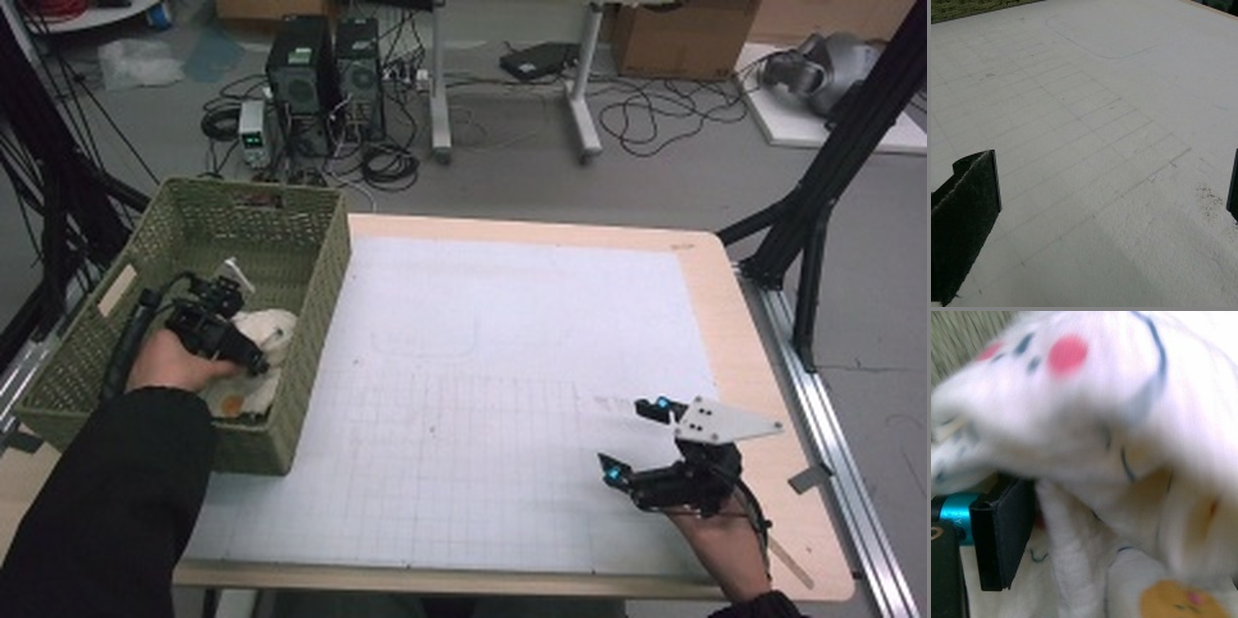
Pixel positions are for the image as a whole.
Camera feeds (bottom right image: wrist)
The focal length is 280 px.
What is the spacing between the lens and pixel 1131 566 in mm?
108

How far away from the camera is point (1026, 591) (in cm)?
10.5

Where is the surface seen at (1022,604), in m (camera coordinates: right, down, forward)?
(-0.024, 0.053, 0.106)

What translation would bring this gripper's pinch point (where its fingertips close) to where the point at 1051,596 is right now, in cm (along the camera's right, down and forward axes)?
(-2.3, 4.4, -0.5)

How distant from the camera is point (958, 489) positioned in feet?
0.297

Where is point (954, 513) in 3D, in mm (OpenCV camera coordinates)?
(-37, 14, 80)

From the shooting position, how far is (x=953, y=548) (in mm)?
63

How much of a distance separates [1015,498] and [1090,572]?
0.041 m

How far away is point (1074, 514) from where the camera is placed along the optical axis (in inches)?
3.76

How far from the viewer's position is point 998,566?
73mm

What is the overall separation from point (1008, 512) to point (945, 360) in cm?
8.0

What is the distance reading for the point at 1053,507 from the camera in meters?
0.094

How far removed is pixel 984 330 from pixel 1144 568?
11.7 cm

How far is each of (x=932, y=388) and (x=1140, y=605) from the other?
12.3 cm

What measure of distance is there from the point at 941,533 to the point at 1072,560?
0.046m

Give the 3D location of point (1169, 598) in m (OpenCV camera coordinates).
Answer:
(0.033, 0.052, 0.107)

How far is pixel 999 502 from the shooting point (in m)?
0.075

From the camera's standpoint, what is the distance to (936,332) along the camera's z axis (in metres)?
0.117

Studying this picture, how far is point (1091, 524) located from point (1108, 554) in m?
0.017
